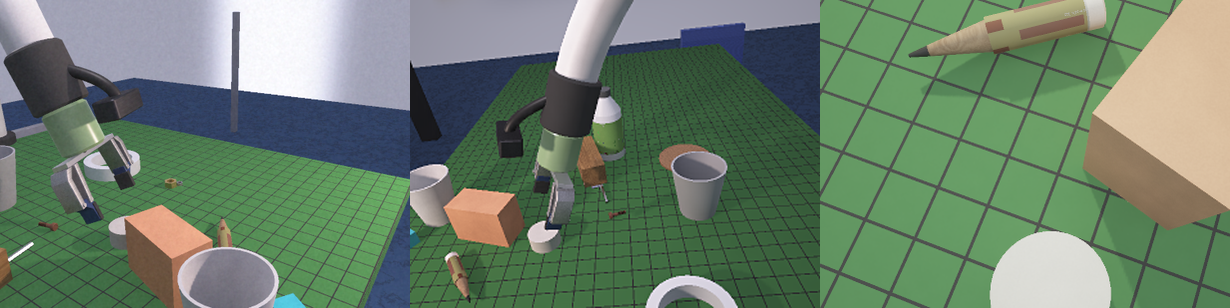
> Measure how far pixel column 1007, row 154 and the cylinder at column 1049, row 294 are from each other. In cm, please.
7.2
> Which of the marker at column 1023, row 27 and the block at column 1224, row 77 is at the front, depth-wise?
block
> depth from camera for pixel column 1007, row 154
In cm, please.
18.1
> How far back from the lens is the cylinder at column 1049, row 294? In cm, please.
13.8
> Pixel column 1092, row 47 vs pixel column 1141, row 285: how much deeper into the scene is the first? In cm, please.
3.8
